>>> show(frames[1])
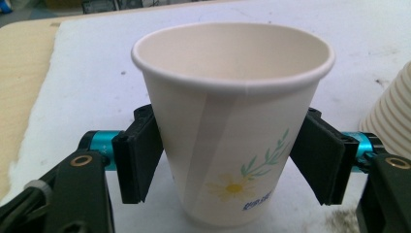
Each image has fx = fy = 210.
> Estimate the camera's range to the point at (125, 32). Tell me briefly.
The point at (125, 32) sits about 0.267 m away.
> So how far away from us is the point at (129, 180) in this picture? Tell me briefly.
The depth is 0.075 m.
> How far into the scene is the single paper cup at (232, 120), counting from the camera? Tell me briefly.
0.062 m, roughly.
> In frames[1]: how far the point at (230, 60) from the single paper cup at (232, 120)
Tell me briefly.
Roughly 0.053 m in a straight line.
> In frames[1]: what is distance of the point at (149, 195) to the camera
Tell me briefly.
Maybe 0.126 m.
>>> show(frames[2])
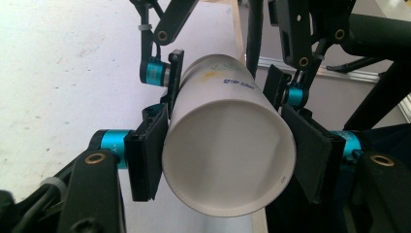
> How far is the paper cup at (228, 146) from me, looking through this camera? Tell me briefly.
Estimated at 0.081 m.
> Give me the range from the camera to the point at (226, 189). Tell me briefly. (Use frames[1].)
Roughly 0.079 m.
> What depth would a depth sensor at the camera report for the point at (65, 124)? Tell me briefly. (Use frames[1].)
Approximately 0.161 m.
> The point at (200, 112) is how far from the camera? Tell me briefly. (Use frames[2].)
Approximately 0.076 m.
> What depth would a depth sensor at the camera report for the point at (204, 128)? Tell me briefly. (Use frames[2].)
The camera is 0.078 m from the point at (204, 128).
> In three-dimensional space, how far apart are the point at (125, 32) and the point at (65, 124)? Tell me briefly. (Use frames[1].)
About 0.155 m apart.
